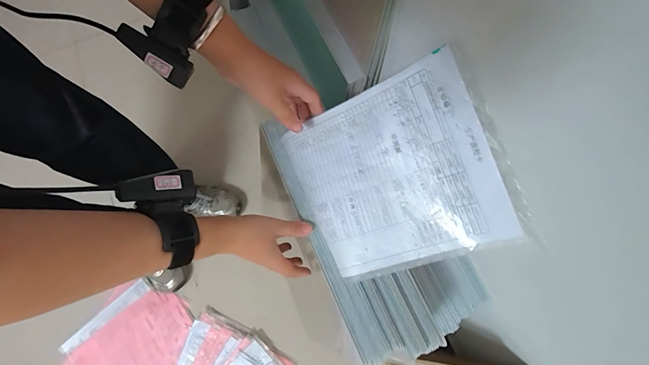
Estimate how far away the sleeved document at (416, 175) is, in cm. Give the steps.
Edges: (366, 89), (434, 261)
True size: about 22.0 cm
Size in the image = sqrt((434 - 366)^2 + (261 - 89)^2) = 185 px
Focal length: about 310 px
Distance = focal length * true size / size in the image = 310 * 22.0 / 185 = 36.9 cm
